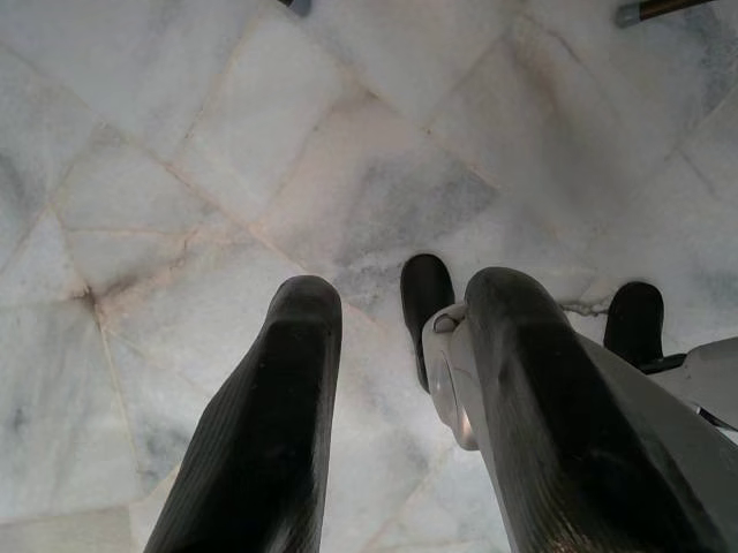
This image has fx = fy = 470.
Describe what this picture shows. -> Two dark gripper fingers point out over a pale, grey-veined marble floor, with black rounded feet and light-coloured robot parts visible at the right.
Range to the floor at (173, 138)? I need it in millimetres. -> Approximately 648 mm
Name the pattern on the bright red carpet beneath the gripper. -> It's a pale marble floor, not red carpet.
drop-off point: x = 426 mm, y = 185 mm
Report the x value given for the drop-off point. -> The x value for the drop-off point is 426 mm.
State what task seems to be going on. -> No clear task; the open gripper is empty.
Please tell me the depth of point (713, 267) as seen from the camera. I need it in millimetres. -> Approximately 645 mm
